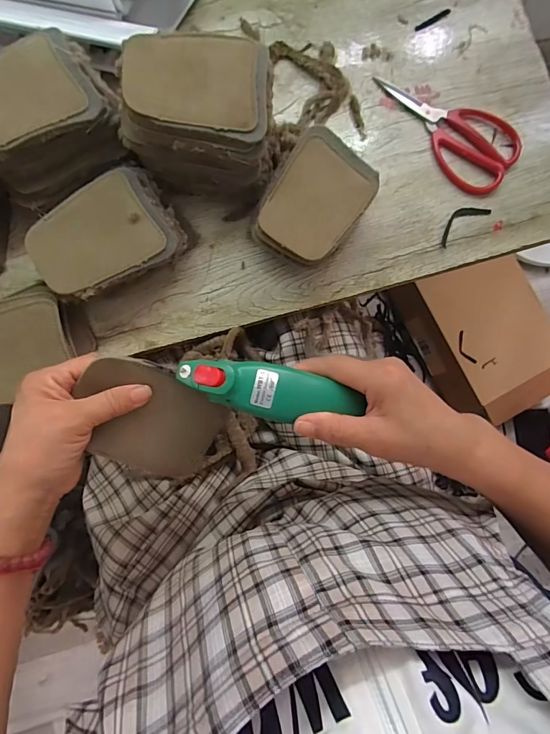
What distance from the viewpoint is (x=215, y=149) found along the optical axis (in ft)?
1.226

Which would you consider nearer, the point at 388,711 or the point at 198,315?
the point at 388,711

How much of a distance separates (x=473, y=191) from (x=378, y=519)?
41.2cm

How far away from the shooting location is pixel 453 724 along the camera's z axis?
6.92 inches

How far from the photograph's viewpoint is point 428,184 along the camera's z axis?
487 mm

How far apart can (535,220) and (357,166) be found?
0.792 feet

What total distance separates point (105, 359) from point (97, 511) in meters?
0.230

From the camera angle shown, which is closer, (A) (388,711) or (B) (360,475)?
(A) (388,711)

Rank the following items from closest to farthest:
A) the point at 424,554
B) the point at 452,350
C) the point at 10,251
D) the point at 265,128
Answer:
1. the point at 424,554
2. the point at 265,128
3. the point at 10,251
4. the point at 452,350

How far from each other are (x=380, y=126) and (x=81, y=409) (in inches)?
18.36

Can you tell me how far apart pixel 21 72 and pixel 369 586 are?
0.497m

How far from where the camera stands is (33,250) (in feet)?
1.256

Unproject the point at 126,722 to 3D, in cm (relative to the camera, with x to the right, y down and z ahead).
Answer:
(-7.4, 17.7, 20.4)

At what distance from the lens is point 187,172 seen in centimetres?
41.1

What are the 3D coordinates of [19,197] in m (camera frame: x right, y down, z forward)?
(-0.255, -0.169, 0.409)

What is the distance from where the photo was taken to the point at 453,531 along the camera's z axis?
0.903ft

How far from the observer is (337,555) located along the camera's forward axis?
252mm

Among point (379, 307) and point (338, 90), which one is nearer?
point (338, 90)

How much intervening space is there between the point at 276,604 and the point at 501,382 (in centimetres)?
89.0

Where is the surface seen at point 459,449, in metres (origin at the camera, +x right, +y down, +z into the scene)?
(0.129, 0.058, 0.286)

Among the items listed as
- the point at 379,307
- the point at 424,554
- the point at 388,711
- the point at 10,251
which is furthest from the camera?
the point at 379,307

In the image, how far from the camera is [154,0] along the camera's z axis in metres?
0.477

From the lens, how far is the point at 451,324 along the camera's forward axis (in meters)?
0.934
